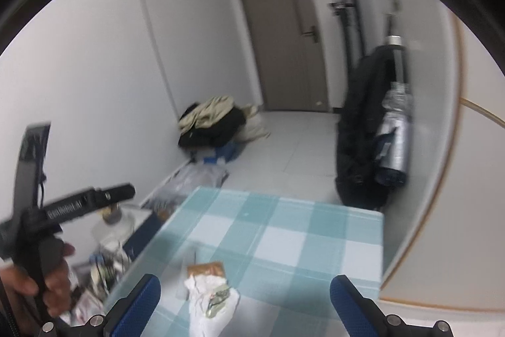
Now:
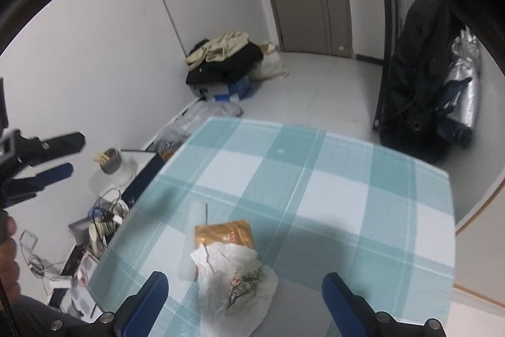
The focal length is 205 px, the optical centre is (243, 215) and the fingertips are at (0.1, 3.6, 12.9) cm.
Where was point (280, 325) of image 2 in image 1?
[241, 324]
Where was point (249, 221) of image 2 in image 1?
[222, 262]
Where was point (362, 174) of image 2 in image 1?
[303, 226]
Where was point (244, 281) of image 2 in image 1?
[217, 296]
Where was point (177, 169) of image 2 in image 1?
[174, 227]
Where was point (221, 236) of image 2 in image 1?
[204, 271]
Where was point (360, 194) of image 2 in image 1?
[300, 240]
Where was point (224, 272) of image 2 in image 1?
[205, 292]
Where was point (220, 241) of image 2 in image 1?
[203, 274]
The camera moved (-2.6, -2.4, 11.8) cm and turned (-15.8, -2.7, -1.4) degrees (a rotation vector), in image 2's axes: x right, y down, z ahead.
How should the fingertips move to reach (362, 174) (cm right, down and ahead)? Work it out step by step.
Same point in image 1: (303, 226)
Lens distortion: too large to triangulate
Depth by eye ≈ 22.0 cm
Right of the camera ≈ 14.8 cm
Down from the camera ≈ -5.1 cm
From the fingertips = (right, down, depth) - fingertips = (14.8, -5.1, 22.0) - (0.1, 3.6, 12.9) = (14.7, -8.7, 9.1) cm
Would the fingertips close on that exact spot? no
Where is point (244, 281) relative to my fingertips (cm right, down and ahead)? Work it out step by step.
Same point in image 1: (217, 296)
Lens distortion: too large to triangulate
Depth by eye ≈ 17.6 cm
Right of the camera ≈ 0.0 cm
Down from the camera ≈ 5.8 cm
From the fingertips = (right, down, depth) - fingertips = (0.0, 5.8, 17.6) - (0.1, 3.6, 12.9) = (-0.1, 2.2, 4.7) cm
Would the fingertips close on that exact spot? no
